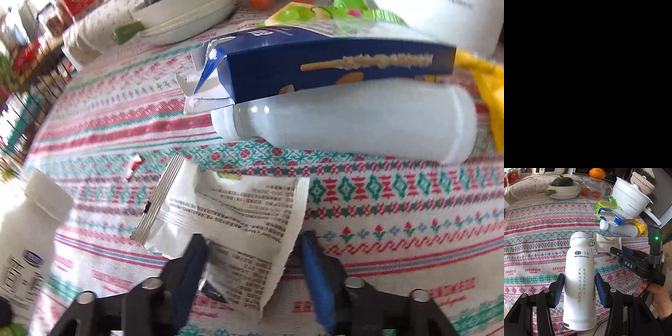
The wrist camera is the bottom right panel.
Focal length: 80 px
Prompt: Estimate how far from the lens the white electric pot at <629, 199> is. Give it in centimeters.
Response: About 28.0 cm.

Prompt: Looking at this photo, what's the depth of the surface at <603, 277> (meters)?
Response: It's about 0.192 m away.

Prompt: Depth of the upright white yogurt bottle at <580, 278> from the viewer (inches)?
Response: Looks like 3.8 in.

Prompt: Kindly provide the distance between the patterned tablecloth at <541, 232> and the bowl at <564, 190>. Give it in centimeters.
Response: About 21.2 cm apart.

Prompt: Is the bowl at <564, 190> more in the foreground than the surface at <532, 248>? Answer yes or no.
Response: no

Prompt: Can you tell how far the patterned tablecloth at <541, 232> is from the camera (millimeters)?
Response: Around 194 mm.

